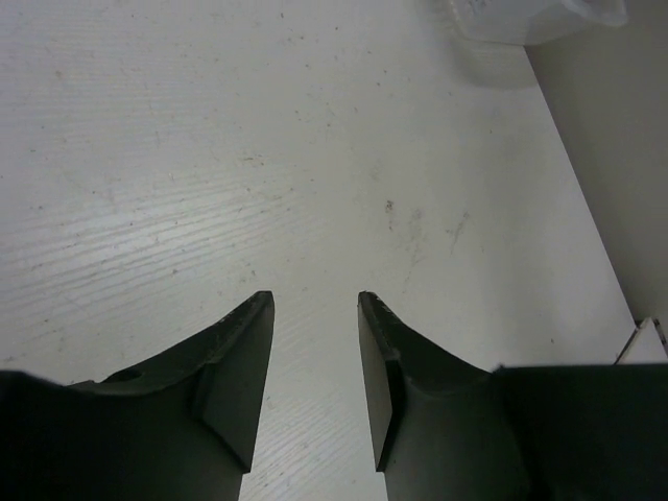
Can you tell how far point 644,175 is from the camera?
0.537 metres

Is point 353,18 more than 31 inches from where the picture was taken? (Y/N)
N

